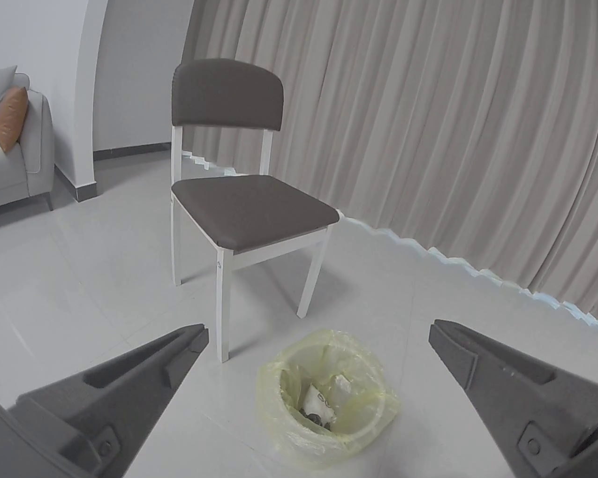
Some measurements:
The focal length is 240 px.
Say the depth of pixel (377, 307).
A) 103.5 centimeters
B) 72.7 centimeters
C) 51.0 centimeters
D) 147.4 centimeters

A

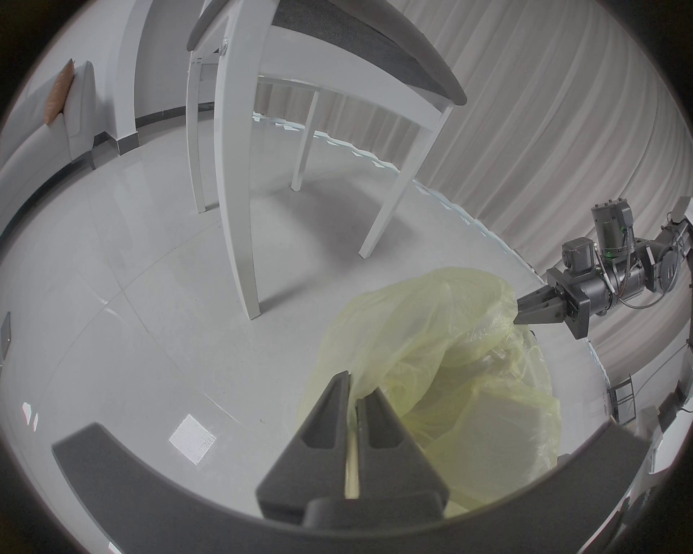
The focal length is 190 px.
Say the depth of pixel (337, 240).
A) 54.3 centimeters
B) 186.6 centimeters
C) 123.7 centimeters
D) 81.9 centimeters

A

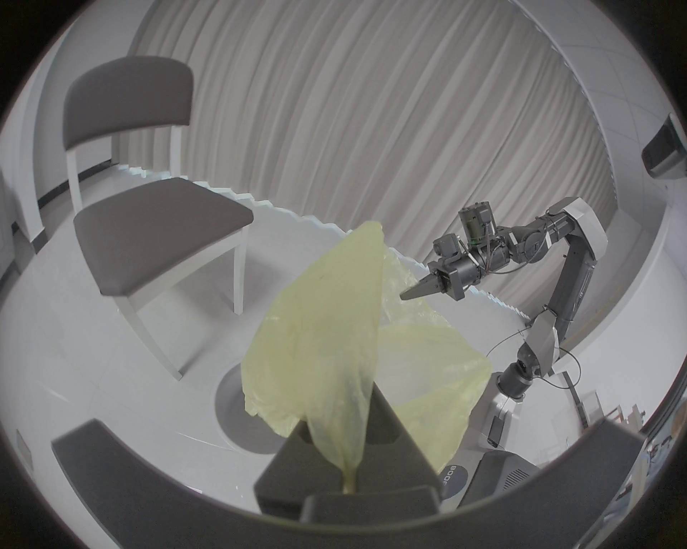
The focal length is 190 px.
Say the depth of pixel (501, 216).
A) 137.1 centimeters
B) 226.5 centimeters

A

